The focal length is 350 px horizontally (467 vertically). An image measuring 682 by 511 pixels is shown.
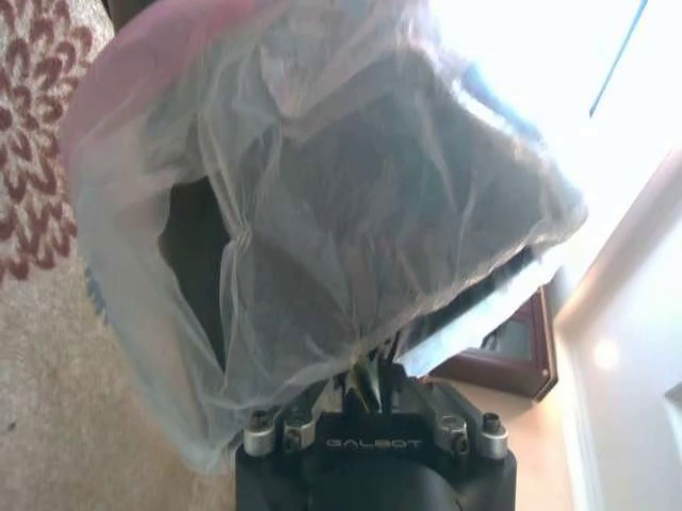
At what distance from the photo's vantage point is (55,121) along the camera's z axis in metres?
0.48

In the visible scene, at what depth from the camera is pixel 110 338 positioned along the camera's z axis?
1.909ft
